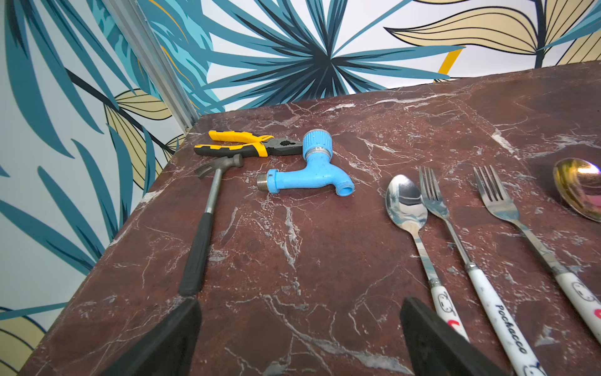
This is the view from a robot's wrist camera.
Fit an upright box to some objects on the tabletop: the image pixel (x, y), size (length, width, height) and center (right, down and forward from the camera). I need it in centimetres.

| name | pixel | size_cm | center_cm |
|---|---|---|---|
| blue plastic faucet | [318, 172] | [10.6, 6.8, 3.7] | [0.5, -2.4, 25.1] |

